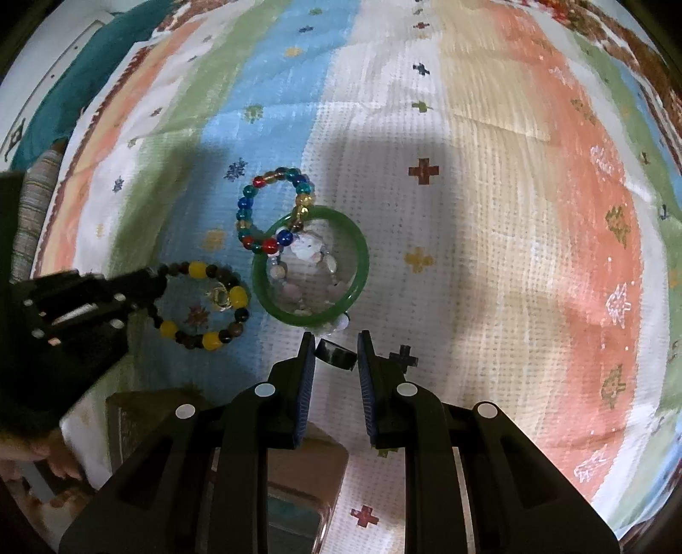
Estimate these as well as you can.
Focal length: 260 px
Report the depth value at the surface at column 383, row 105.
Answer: approx. 6.6 in
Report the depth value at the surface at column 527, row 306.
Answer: approx. 5.2 in
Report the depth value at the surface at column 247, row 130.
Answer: approx. 7.5 in
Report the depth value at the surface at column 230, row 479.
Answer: approx. 1.7 in
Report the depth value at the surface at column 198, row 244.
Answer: approx. 7.0 in
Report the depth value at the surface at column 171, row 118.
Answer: approx. 8.6 in
